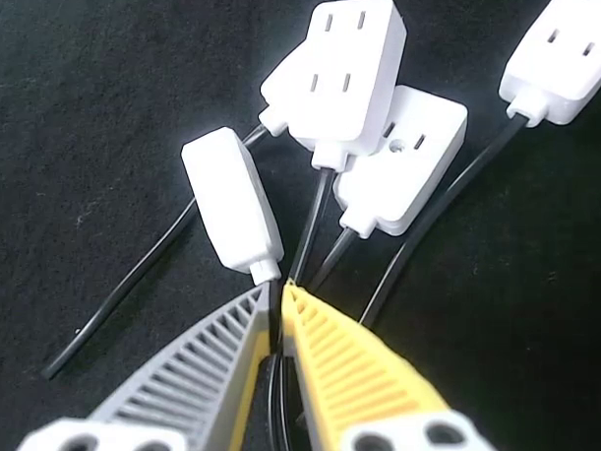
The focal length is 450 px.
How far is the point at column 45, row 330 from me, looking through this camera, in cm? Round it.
19 cm
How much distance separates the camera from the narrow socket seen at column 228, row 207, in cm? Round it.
16 cm
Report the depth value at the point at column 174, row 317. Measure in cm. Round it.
18 cm
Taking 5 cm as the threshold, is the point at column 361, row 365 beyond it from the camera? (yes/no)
Yes
